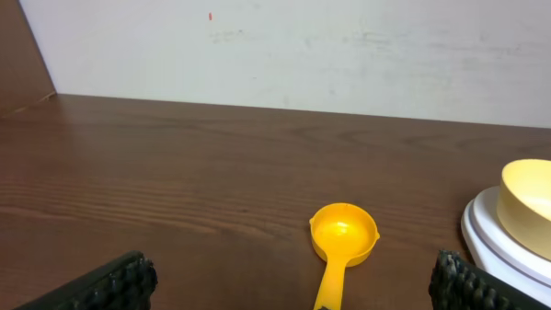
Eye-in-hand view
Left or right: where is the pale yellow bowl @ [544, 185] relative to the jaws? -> From what I can see, right.
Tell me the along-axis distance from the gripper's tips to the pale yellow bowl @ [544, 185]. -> 7.9 inches ahead.
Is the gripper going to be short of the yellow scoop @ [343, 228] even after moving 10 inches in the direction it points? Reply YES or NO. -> NO
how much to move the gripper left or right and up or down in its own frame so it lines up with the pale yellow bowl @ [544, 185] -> You'd move 10.4 inches right and 3.3 inches down.
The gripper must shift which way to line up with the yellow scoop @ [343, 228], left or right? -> Easy: right.
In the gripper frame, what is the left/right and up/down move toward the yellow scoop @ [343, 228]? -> Move the gripper 2.0 inches right and 5.0 inches down.
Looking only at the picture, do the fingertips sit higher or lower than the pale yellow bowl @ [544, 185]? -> The fingertips are lower in the picture.
